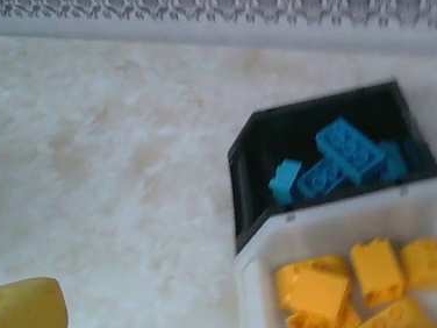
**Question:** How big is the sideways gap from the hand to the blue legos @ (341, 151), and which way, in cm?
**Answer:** About 5.0 centimeters right, I think.

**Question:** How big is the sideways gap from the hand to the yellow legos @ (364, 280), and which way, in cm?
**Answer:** About 5.9 centimeters right, I think.

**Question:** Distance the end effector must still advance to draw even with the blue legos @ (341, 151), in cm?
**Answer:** 30.9 centimeters or so.

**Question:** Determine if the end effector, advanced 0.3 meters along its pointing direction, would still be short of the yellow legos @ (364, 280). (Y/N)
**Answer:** N

